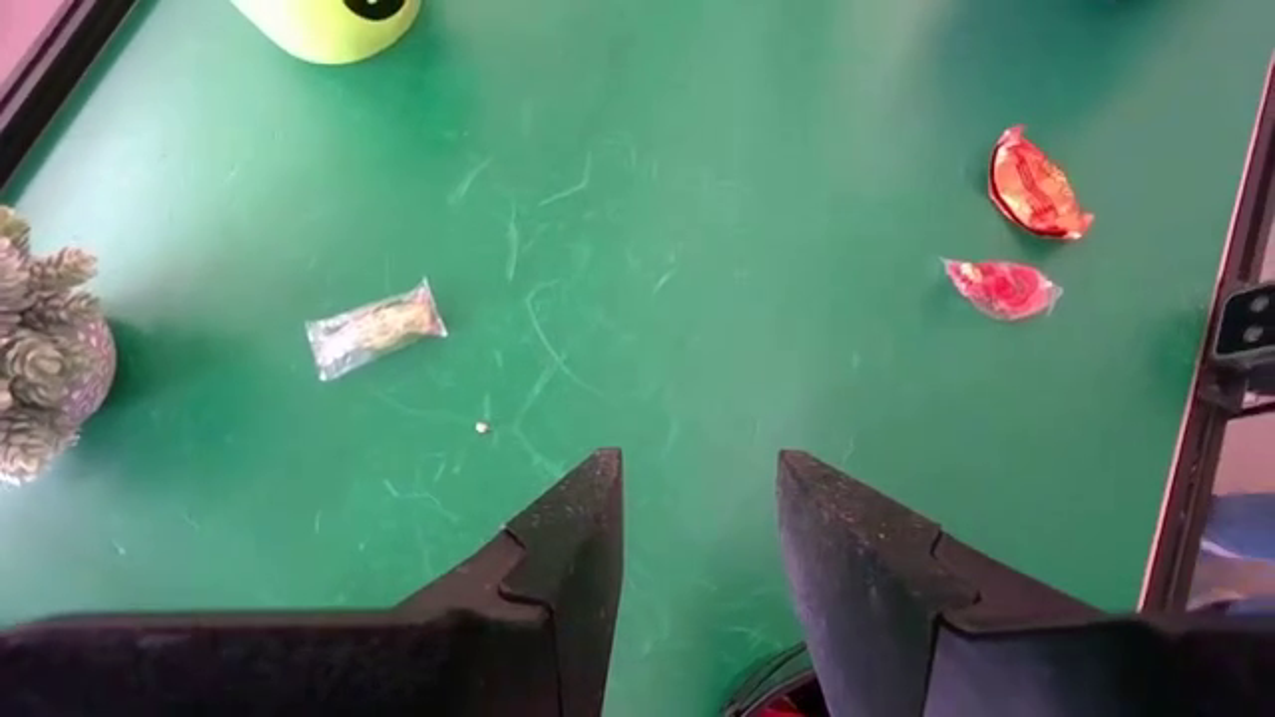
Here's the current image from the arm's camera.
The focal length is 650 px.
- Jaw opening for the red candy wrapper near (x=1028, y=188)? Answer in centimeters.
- I'd estimate 4.0 cm.
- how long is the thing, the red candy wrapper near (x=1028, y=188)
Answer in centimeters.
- Approximately 7.0 cm.
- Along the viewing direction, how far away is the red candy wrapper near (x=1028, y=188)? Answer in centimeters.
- The depth is 38.3 cm.
